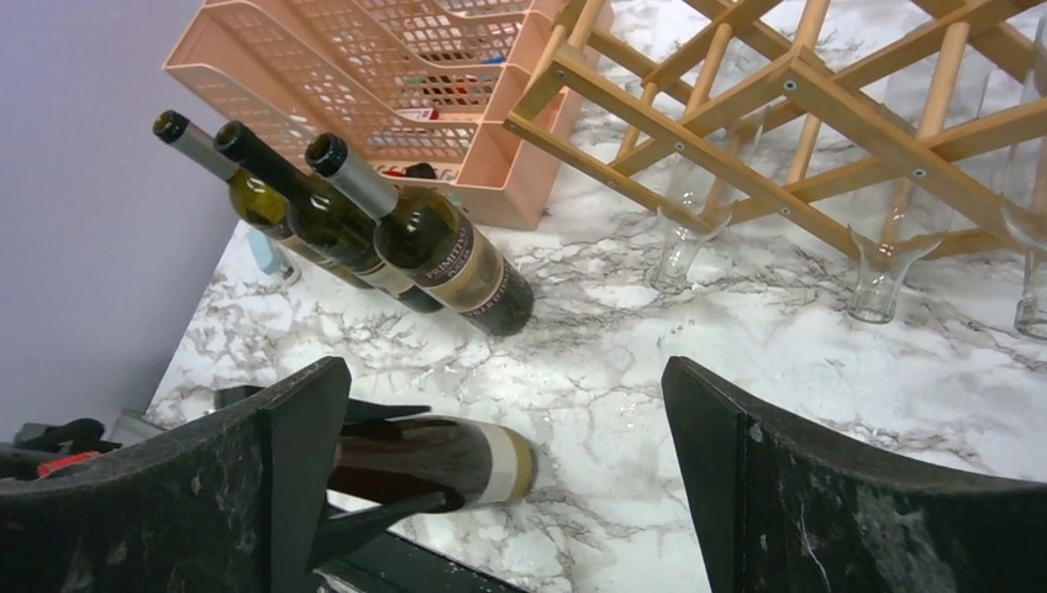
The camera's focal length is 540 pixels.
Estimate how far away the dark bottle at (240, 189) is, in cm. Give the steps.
Actual size ≈ 27.7 cm
Endpoints: (157, 120), (356, 287)
Size in pixels = √((356 − 157)² + (287 − 120)²) = 260 px
Distance = focal length × actual size / size in pixels = 540 × 27.7 / 260 = 57.5 cm
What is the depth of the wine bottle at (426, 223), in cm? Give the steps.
Actual size ≈ 6.8 cm
Endpoints: (392, 264), (446, 200)
Size in pixels = √((446 − 392)² + (264 − 200)²) = 84 px
Distance = focal length × actual size / size in pixels = 540 × 6.8 / 84 = 43.7 cm
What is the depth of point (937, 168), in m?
0.320
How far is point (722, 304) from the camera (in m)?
0.501
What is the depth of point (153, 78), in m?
0.762
